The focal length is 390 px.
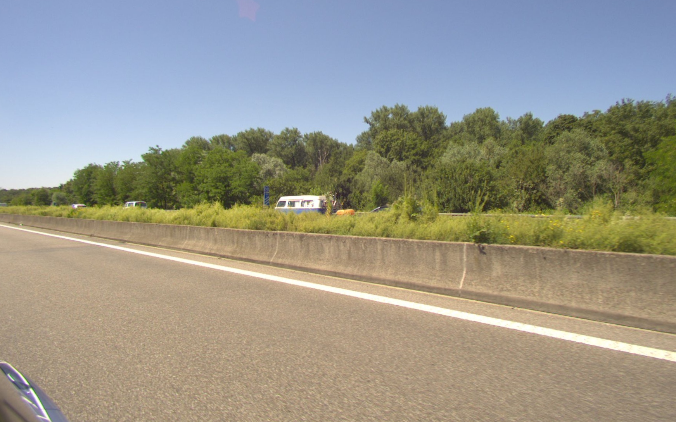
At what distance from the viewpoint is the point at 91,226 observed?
2030 centimetres

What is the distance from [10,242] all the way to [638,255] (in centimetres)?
2072

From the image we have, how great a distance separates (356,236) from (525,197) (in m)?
37.1

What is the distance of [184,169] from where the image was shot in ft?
225

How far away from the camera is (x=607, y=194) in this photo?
3871 cm

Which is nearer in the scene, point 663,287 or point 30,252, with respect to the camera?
point 663,287

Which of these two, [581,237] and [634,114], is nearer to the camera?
[581,237]

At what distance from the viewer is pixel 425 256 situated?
7065 mm

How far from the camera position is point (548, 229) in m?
6.65

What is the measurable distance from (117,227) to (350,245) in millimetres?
13860

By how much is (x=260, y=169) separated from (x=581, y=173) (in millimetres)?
41752

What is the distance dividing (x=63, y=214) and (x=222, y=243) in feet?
63.3

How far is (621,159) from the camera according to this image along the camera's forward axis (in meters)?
45.2

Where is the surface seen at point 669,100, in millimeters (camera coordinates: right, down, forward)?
(49269, -15998, 56973)

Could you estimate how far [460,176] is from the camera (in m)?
31.2

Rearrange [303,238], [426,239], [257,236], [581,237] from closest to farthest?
[581,237] < [426,239] < [303,238] < [257,236]

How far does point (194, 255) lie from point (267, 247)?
3011mm

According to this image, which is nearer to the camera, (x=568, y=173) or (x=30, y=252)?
(x=30, y=252)

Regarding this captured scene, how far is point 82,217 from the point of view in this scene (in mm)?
21850

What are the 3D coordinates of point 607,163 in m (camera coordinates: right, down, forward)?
(27.20, -4.67, 38.81)

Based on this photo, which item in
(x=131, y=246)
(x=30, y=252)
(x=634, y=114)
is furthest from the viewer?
(x=634, y=114)

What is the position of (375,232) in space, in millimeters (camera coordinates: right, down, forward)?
(789, 449, 8254)

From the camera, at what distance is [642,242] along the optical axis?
5194 millimetres
